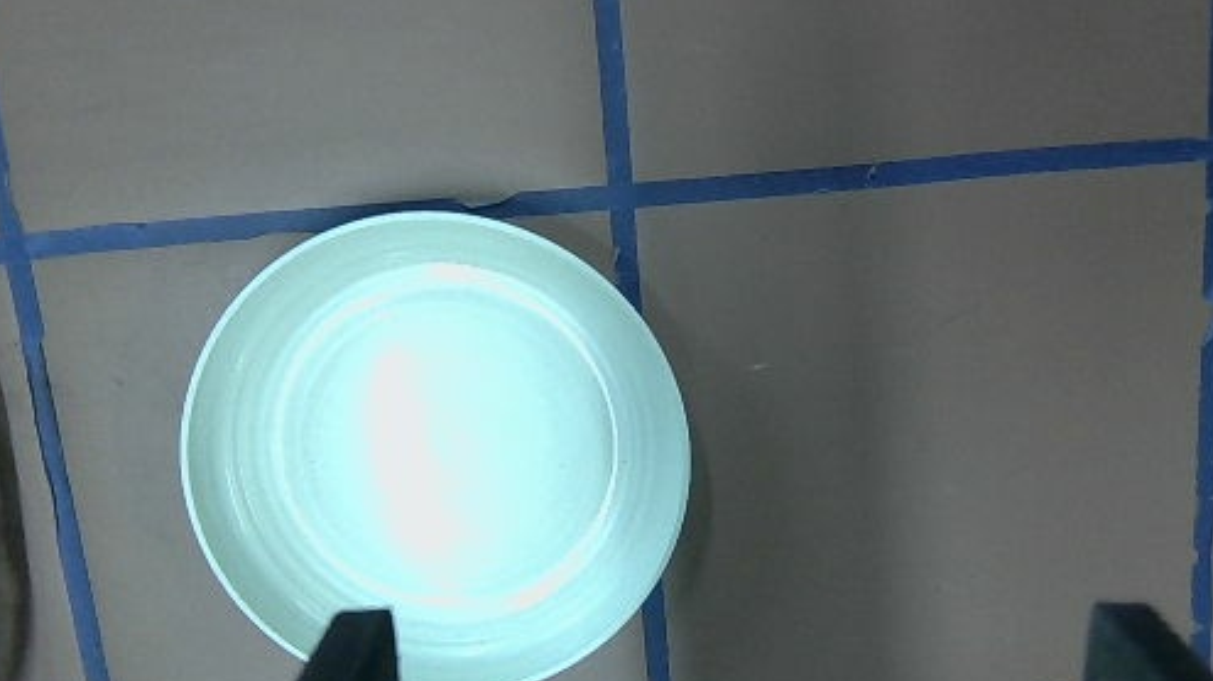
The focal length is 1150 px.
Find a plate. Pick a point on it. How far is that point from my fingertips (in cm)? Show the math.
Where the fingertips would meet: at (739, 636), depth ≈ 15.9 cm
Plate: at (439, 449), depth ≈ 46.8 cm
Forward = object depth - fingertip depth = 46.8 - 15.9 = 30.9 cm
Right of the fingertips ≈ -10.0 cm
Down from the fingertips ≈ -0.2 cm
Straight-line distance = √(forward² + right² + down²) = √(30.9² + (-10.0)² + (-0.2)²) = 32.5 cm
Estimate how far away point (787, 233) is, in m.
0.459
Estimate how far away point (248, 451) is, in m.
0.459
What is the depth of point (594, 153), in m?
0.450
